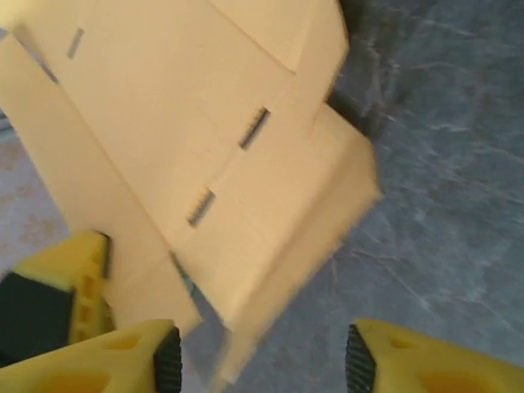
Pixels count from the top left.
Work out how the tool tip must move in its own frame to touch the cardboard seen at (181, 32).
3.9 cm to the left; 3.2 cm up; 16.2 cm forward

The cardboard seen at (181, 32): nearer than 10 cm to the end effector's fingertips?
No

